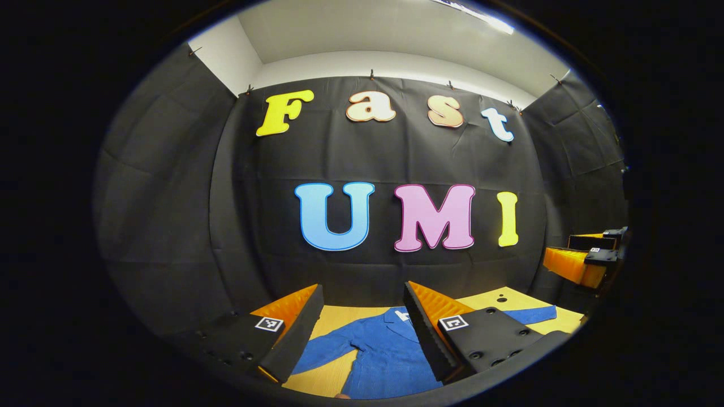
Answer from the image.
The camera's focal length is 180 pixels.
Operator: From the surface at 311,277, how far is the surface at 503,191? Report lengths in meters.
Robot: 1.074 meters
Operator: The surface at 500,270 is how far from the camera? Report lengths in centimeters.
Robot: 70.2 centimeters
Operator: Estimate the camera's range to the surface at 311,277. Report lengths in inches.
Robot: 28.1 inches
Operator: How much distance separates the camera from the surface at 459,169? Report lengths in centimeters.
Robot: 75.6 centimeters
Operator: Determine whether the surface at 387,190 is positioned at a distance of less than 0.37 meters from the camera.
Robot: no
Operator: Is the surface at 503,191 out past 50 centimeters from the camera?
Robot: yes
